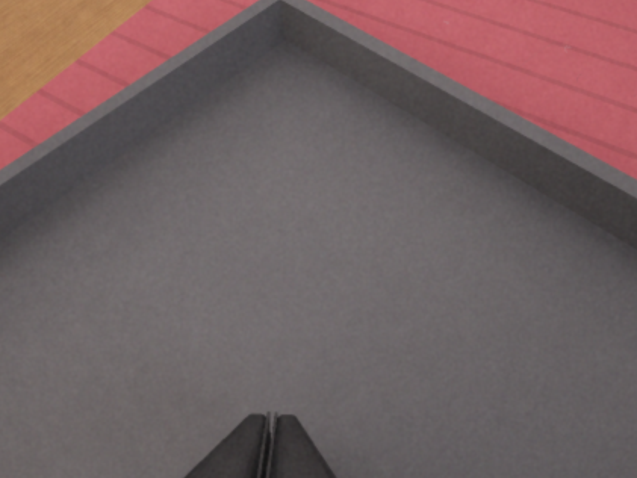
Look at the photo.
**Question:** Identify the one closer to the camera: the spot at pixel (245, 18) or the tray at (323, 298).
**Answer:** tray at (323, 298)

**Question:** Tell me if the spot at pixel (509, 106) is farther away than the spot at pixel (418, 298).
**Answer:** yes

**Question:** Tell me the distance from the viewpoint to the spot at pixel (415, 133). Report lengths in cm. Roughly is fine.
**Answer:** 19

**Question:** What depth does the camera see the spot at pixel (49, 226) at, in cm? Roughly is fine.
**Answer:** 18

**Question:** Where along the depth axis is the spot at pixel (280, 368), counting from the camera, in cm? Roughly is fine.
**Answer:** 15

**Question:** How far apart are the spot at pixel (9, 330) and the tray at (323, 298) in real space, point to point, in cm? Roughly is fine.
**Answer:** 9

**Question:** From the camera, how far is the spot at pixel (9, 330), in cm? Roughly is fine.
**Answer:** 16

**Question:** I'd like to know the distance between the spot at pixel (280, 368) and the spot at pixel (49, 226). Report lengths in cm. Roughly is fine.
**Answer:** 9

